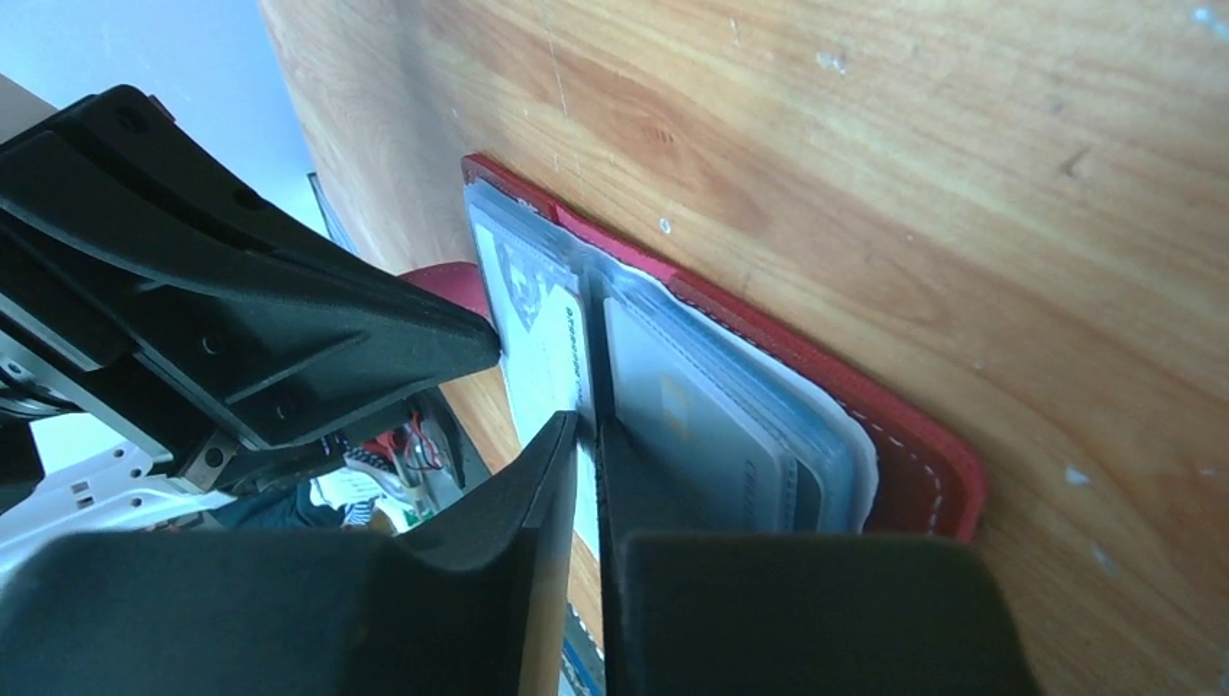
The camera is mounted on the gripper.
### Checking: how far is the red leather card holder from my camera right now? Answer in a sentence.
That's 7.5 cm.

